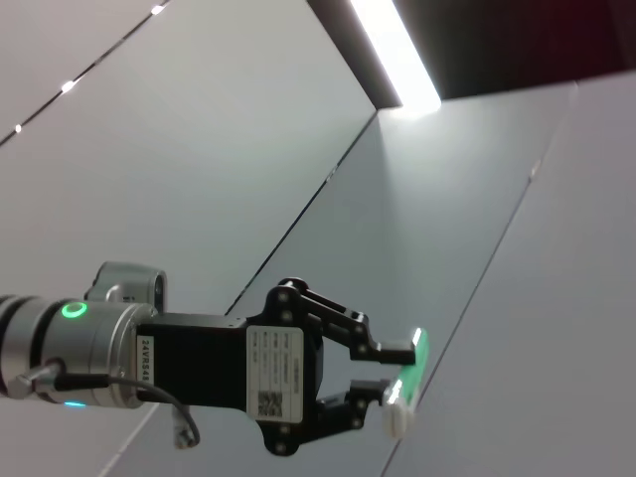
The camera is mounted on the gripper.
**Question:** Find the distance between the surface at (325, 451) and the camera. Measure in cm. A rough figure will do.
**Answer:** about 70 cm

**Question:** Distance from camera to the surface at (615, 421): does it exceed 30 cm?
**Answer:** yep

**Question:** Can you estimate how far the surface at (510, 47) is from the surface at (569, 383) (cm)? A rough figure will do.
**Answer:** about 214 cm

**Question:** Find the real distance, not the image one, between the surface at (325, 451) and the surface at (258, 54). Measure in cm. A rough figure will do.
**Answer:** about 69 cm

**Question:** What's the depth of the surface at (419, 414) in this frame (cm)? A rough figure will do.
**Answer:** about 67 cm

